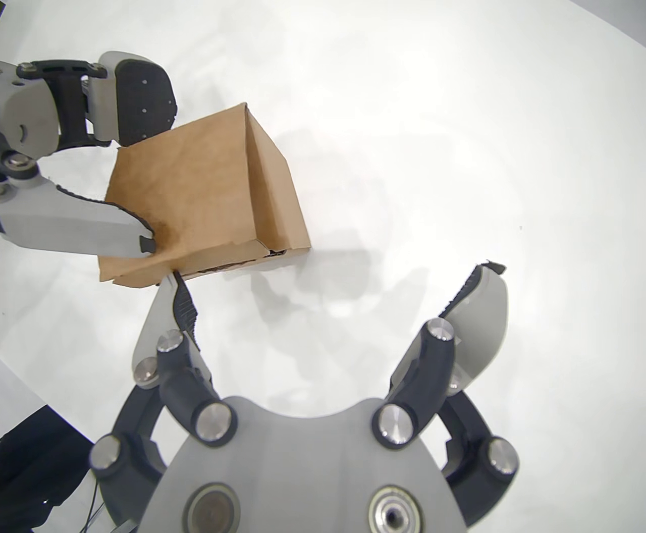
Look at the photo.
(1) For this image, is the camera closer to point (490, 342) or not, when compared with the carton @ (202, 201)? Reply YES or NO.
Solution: YES
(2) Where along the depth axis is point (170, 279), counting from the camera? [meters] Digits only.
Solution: 0.107
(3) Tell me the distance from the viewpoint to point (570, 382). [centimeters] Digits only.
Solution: 17.8
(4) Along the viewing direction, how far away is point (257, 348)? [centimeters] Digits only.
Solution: 21.4
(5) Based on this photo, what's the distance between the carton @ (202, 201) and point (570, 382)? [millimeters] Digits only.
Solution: 299
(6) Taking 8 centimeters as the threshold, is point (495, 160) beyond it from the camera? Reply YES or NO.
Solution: YES
